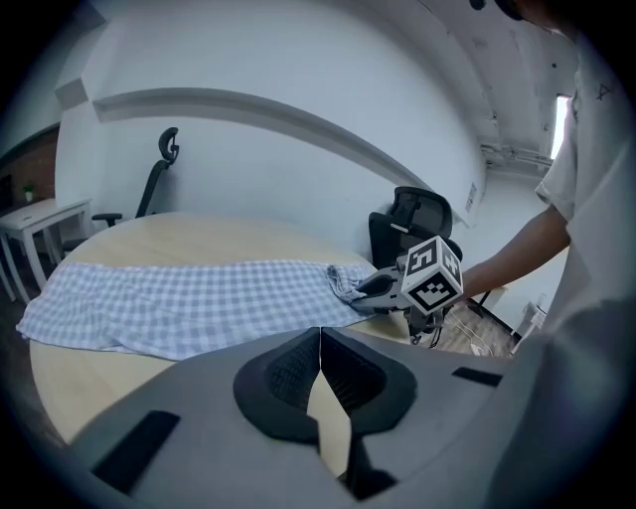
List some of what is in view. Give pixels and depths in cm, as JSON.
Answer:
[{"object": "pants", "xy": [188, 298], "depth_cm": 18.5}]

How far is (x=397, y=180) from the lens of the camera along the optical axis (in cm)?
143.4

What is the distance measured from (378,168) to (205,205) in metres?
1.526

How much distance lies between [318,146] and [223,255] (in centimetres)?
112.0

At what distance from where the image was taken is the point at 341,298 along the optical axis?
303 mm

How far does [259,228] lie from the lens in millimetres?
620

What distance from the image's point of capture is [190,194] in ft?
2.715

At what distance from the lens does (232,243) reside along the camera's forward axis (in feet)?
1.368

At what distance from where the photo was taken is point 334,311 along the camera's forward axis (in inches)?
10.56

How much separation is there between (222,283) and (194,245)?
0.677 feet

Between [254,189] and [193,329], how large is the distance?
1.073 meters

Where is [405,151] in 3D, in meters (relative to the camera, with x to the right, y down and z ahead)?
(0.836, -0.990, 1.158)

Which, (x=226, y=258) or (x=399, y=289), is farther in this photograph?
(x=226, y=258)

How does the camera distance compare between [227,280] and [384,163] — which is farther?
[384,163]

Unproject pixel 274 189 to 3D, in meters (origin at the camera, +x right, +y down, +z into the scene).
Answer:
(-0.333, -0.490, 1.056)

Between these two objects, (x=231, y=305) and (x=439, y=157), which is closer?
(x=231, y=305)

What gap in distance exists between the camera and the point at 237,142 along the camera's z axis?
81.4cm

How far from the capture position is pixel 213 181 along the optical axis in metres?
0.862
